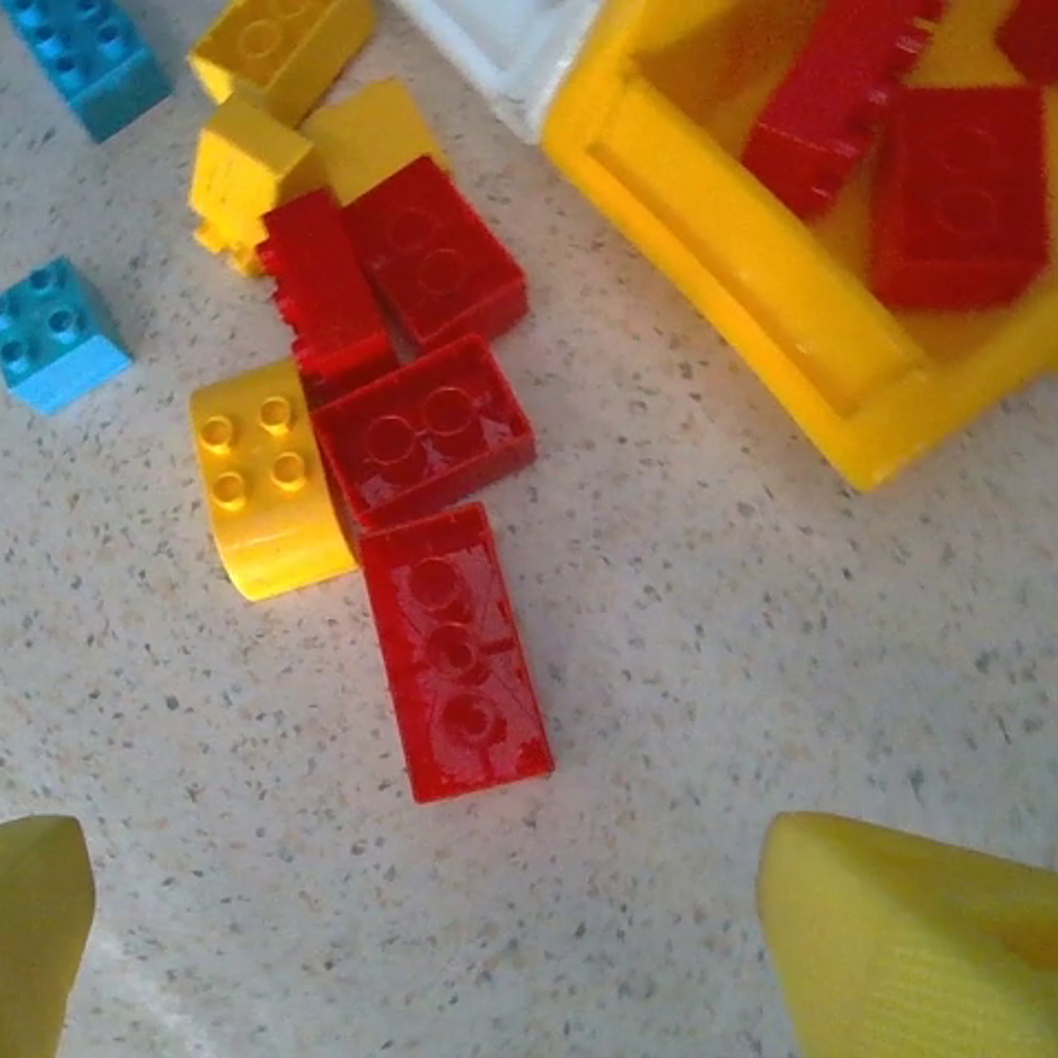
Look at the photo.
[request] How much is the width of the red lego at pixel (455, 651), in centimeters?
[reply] About 3.1 cm.
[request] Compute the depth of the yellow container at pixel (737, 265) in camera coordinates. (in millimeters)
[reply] 191 mm or so.
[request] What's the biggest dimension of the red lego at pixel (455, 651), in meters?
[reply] About 0.063 m, I think.
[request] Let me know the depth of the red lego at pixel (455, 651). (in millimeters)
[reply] That's 197 mm.
